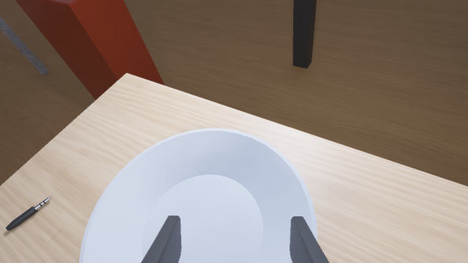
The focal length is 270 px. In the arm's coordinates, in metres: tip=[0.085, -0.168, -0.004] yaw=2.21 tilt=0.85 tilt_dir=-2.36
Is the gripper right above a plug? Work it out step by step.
Plug: at (26, 215)
Where the gripper would land if it went straight down: below the image
Error right in the image ≈ -0.203 m
Error up in the image ≈ 0.051 m
Image right, in the arm's axes = (cos(yaw), sin(yaw)) = (cos(2.21), sin(2.21)) = (-0.597, 0.803)
Image up, in the arm's axes = (-sin(yaw), cos(yaw)) = (-0.803, -0.597)
Move = error right * image right + error up * image up = -0.203 * (-0.597, 0.803) + 0.051 * (-0.803, -0.597) = (0.080, -0.193) m
Goal = tip + move = (0.085, -0.168) + (0.080, -0.193) = (0.165, -0.361) m
Length of the move = sqrt(0.080^2 + (-0.193)^2) = 0.209 m
Lined up (within 0.02 m)? 0.209 >= 0.02, so no
